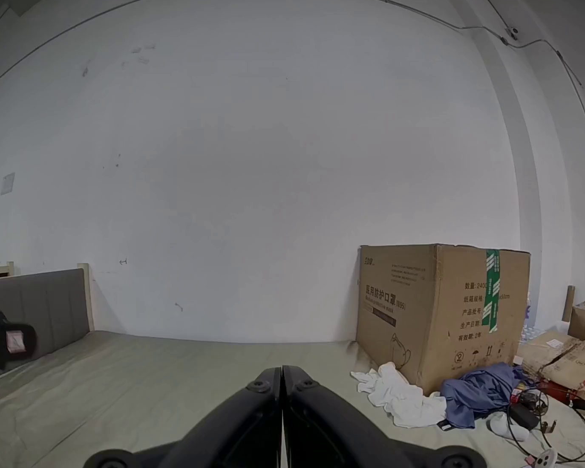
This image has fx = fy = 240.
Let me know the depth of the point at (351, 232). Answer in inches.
Approximately 47.3 in

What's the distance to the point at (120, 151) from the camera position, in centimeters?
Approximately 112.3 cm

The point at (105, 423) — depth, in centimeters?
Approximately 36.1 cm

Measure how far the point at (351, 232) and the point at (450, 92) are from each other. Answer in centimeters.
Approximately 132.1 cm

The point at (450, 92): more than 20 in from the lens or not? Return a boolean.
True

